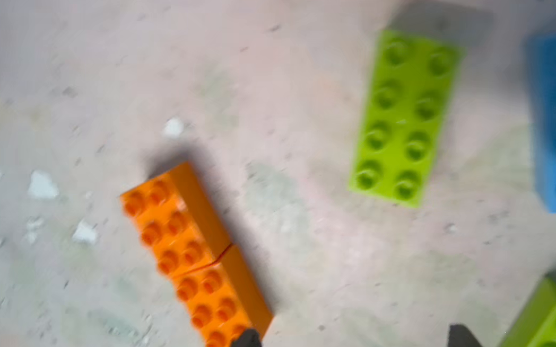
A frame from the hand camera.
**Could you estimate how far the surface at column 470, row 303 is from the camera?**
Approximately 17.1cm

**Depth to the surface at column 515, row 209, please.**
Approximately 14.8cm

**the depth at the surface at column 408, row 257?**
Approximately 17.6cm

**does the surface at column 530, row 72 exceed 30cm in distance from the camera
(yes/no)**
No

**Measure the straight-line distance from the surface at column 138, row 161 to the surface at column 470, row 303.**
Approximately 19.2cm

**Give the depth of the surface at column 117, row 12 relative to the camera.**
Approximately 19.5cm

**depth of the surface at column 323, row 231**
Approximately 19.0cm

**Find the distance between the surface at column 138, row 161 and the camera.**
Approximately 22.1cm

